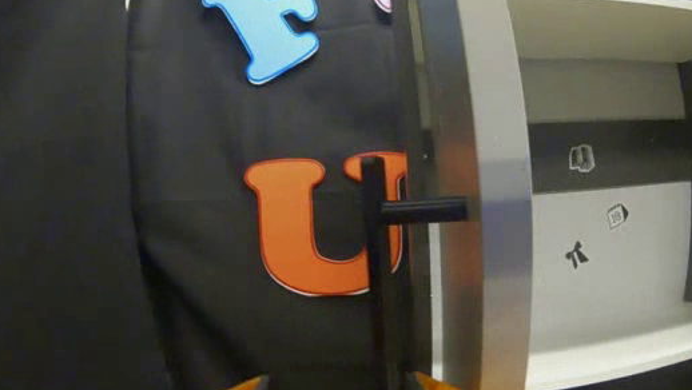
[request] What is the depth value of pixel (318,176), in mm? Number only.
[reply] 800
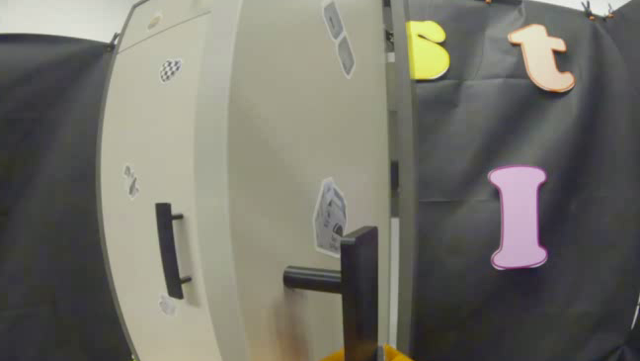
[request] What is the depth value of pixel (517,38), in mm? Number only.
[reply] 338
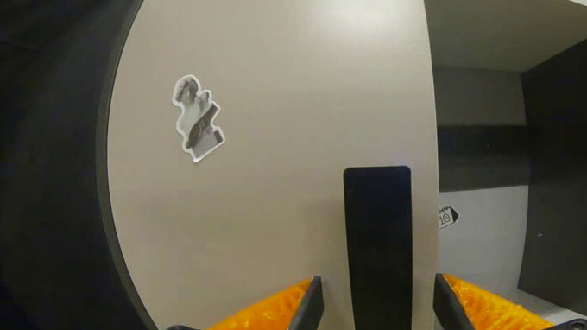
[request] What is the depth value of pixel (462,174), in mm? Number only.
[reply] 394
